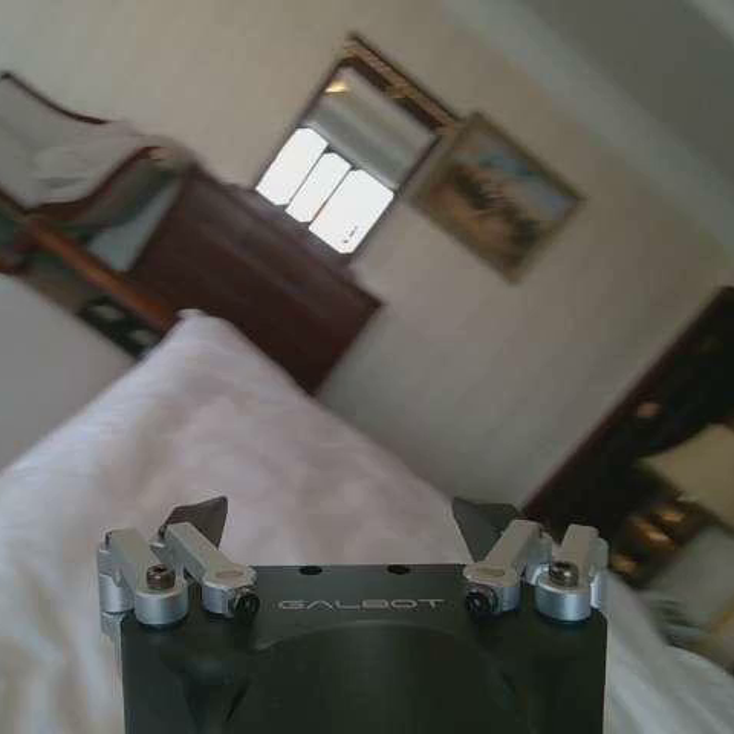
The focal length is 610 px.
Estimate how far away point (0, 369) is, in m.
1.08
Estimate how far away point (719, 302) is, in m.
3.28
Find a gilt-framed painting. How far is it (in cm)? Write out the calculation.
Position in the image: (488, 191)
Endpoints: (443, 156), (547, 240)
Apparent size = √((547 - 443)² + (240 - 156)²) = 134 px
Real size ≈ 75.2 cm
Depth = focal length · real size / apparent size = 610 · 75.2 / 134 = 342.3 cm
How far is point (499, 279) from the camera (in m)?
3.41
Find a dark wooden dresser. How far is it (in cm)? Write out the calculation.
Position in the image: (224, 256)
Endpoints: (163, 219), (352, 338)
Apparent size = √((352 - 163)² + (338 - 219)²) = 223 px
Real size ≈ 108.3 cm
Depth = focal length · real size / apparent size = 610 · 108.3 / 223 = 296.2 cm
